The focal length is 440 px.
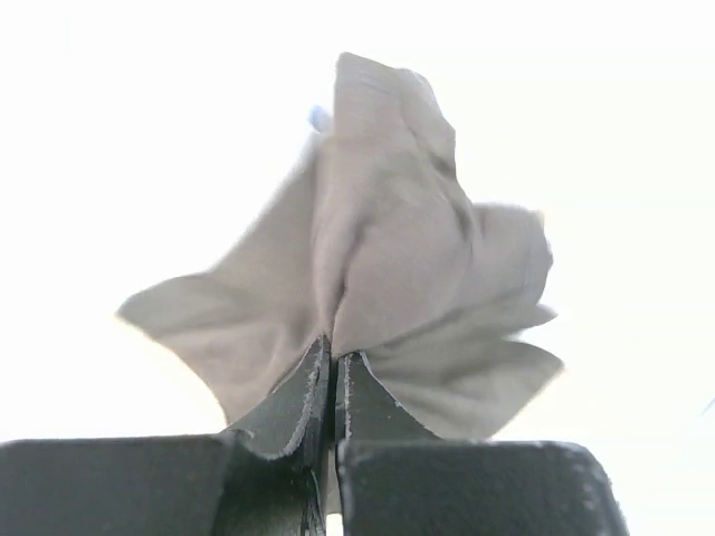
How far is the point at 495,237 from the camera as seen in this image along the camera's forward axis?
214mm

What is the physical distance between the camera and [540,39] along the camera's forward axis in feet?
0.783

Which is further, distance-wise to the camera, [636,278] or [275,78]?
[636,278]

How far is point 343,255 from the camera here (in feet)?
0.523

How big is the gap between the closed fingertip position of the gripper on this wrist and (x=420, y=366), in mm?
55

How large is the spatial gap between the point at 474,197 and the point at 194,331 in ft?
0.527

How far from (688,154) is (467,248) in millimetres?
163

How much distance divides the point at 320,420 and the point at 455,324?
127 mm

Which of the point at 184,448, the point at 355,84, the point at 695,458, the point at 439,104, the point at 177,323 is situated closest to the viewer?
the point at 184,448

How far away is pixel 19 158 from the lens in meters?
0.217

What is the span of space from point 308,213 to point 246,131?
0.204 ft

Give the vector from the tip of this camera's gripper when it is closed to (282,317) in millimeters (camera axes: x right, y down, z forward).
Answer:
(-30, -3, 55)

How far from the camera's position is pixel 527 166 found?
24.1 centimetres

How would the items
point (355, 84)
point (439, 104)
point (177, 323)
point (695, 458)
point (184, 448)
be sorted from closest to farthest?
point (184, 448)
point (355, 84)
point (177, 323)
point (439, 104)
point (695, 458)

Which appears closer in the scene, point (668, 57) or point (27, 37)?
point (27, 37)

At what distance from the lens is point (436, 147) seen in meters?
0.201

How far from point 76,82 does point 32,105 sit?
24 mm

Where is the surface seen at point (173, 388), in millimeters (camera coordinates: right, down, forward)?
(-101, 61, 228)

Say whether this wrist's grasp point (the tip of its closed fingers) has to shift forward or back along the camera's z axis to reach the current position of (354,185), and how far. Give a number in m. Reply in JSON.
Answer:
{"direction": "forward", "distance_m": 0.023}

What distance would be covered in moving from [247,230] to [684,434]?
0.909ft

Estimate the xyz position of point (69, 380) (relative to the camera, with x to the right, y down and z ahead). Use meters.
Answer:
(-0.153, 0.056, 0.223)

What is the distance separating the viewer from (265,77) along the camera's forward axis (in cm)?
22.6

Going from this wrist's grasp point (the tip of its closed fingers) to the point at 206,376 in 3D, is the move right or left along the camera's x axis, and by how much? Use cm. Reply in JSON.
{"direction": "left", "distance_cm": 6.8}

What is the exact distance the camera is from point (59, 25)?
0.706ft

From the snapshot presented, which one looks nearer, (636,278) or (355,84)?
(355,84)

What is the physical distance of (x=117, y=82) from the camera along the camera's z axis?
0.721 ft

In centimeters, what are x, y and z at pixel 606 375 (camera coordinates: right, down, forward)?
(14.0, 6.0, 25.0)
